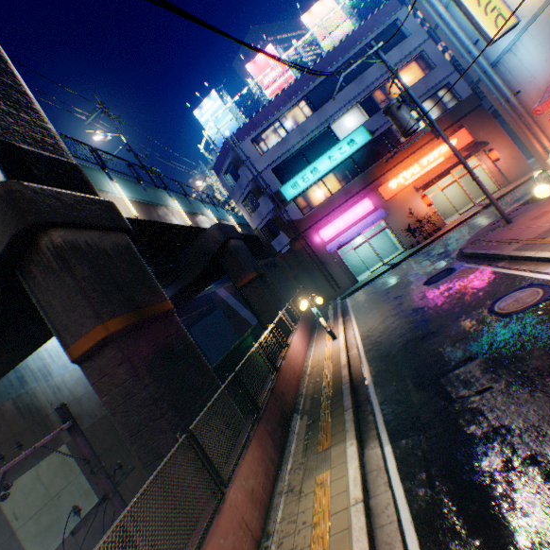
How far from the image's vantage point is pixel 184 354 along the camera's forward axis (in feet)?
30.2

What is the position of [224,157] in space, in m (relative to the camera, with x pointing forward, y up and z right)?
(25.68, 10.22, -4.40)

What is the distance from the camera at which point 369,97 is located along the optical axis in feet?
75.3

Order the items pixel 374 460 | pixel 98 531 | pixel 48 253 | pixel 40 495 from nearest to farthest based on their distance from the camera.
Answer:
pixel 374 460, pixel 48 253, pixel 40 495, pixel 98 531

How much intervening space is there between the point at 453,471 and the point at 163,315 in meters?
7.94

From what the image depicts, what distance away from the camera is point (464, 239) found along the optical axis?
16.3 metres

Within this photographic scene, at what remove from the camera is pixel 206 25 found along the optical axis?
359cm

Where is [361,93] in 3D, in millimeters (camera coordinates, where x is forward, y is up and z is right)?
(22410, 13712, 6469)

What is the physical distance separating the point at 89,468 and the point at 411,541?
15676 mm

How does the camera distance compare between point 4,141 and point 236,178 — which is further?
point 236,178

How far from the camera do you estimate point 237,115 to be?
2687cm

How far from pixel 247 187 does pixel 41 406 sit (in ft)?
64.4

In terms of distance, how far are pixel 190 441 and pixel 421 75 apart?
89.7 feet

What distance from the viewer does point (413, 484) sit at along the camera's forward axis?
15.7 feet

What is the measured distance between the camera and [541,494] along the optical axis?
3620 millimetres

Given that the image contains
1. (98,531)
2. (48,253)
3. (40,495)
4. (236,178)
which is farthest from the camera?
(236,178)

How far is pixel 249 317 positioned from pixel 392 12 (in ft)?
146

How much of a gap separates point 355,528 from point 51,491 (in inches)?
560

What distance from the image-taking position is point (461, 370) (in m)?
6.52

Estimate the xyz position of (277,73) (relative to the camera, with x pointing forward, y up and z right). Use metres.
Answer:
(23.59, 16.16, 0.16)

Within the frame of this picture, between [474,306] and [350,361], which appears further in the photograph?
[350,361]

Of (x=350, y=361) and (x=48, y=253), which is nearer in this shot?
(x=48, y=253)

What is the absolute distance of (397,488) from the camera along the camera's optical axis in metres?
4.90
